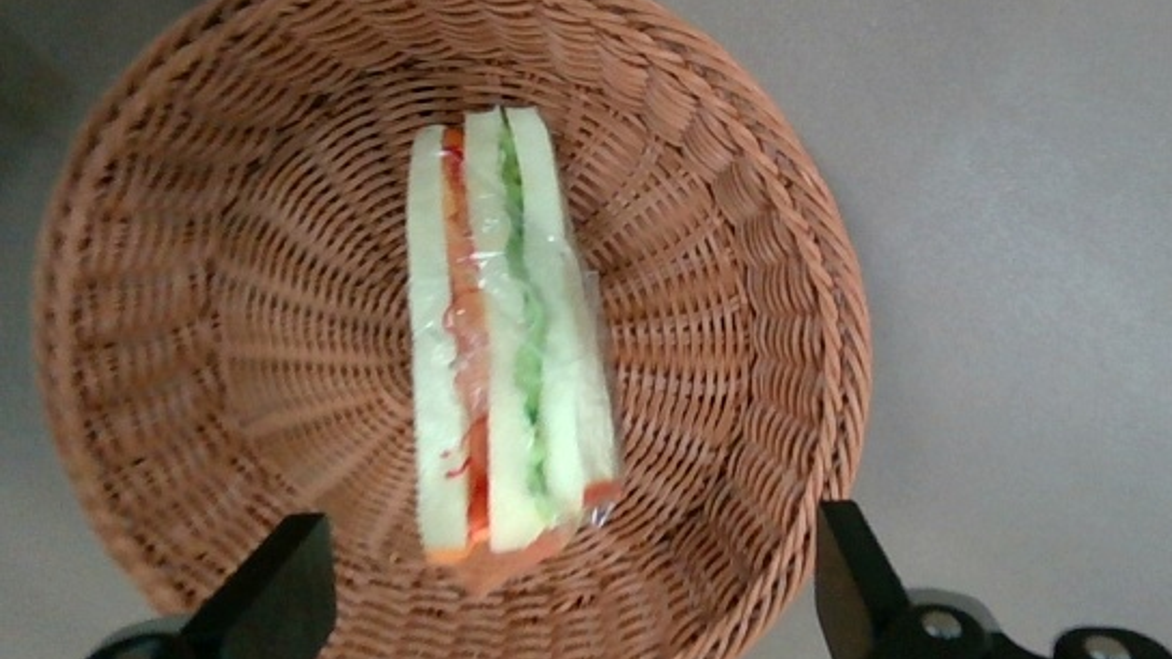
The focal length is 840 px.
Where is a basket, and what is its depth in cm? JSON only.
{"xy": [194, 246], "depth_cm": 32.0}
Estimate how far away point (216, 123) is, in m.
0.299
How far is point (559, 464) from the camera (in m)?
0.239
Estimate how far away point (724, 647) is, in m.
0.302
